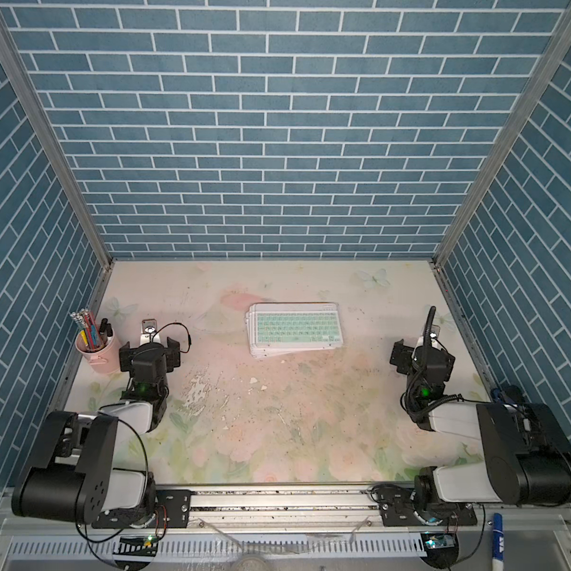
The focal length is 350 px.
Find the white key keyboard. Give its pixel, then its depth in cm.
(257, 352), 98.6 cm
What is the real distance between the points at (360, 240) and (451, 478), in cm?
78.8
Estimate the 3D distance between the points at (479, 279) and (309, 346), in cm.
56.9
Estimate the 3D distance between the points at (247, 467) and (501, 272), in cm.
84.8
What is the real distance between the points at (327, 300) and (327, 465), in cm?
49.2
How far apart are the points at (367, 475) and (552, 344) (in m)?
0.515
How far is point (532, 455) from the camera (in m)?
0.461
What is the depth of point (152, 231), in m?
1.180
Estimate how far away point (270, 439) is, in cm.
85.1
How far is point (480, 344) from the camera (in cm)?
106.6
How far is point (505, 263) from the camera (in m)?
0.949
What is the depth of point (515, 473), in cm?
43.6
